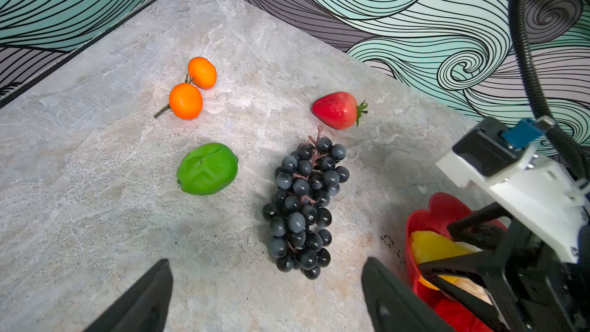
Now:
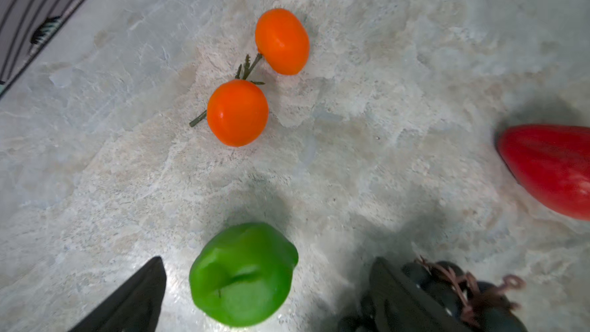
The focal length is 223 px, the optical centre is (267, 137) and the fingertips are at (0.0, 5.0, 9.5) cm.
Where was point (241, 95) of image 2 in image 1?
[188, 89]
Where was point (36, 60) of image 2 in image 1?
[26, 92]
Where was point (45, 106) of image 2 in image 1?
[36, 117]
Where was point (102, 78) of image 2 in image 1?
[84, 99]
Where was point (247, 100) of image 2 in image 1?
[192, 92]
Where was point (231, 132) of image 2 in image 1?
[186, 106]
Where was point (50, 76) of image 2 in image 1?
[39, 100]
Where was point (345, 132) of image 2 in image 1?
[244, 113]
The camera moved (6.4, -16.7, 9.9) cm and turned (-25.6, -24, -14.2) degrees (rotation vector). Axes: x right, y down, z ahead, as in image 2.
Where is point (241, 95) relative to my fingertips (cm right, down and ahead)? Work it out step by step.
Same point in image 1: (188, 89)
Lens distortion: small
Corrected for the turn = (188, 89) rotated by (25.6, 24, 14.2) degrees = (309, -40)
Shift in y = -40 − 95 = -135 px
Pixels from centre = -40 − 137 = -177 px
Depth = (focal length × move down − pixels from centre × move ahead) / shift = (223 × (-16.7) − (-177) × 9.9) / (-135) = (-3724.1 − (-1752.3)) / (-135) = -1971.8 / (-135) = 14.6 cm
Right of the camera = (x − centre x) × depth / focal length = (241 − 267) × 14.6 / 223 = -1.7 cm
Down from the camera = (y − centre y) × depth / focal length = (95 − 137) × 14.6 / 223 = -2.7 cm
Offset = (right, down, depth) − fingertips = (-1.7, -2.7, 14.6) − (0.0, 5.0, 9.5) = (-1.7, -7.7, 5.1) cm
Would the fingertips close on that exact spot? no
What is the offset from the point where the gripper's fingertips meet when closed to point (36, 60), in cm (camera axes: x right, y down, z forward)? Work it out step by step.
Same point in image 1: (26, 92)
Lens distortion: small
Corrected for the turn = (26, 92) rotated by (25.6, 24, 14.2) degrees = (167, -45)
Shift in x = 167 − 36 = 131 px
Pixels from centre = 167 − 267 = -100 px
Depth = (focal length × move right − pixels from centre × move ahead) / shift = (223 × 6.4 − (-100) × 9.9) / 131 = (1427.2 − (-990)) / 131 = 2417.2 / 131 = 18.5 cm
Right of the camera ≈ -19.2 cm
Down from the camera ≈ -6.0 cm
Offset = (right, down, depth) − fingertips = (-19.2, -6.0, 18.5) − (0.0, 5.0, 9.5) = (-19.2, -11.0, 9.0) cm
Would the fingertips close on that exact spot? no
